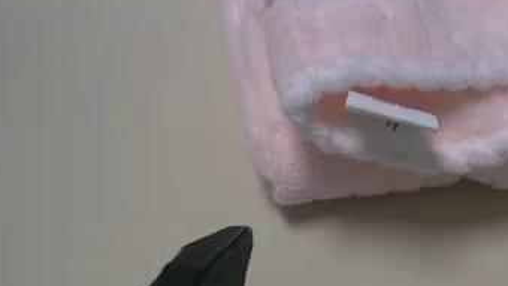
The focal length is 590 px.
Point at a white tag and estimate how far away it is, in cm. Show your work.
Location: (359, 102)
Opposite edges: (347, 100), (438, 126)
Span in pixels = √((438 - 347)² + (126 - 100)²) = 95 px
True span ≈ 2.6 cm
Depth = focal length × true span / span in pixels = 590 × 2.6 / 95 = 16.1 cm
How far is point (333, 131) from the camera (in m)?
0.17
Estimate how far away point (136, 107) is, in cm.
21.0
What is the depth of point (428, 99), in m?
0.17
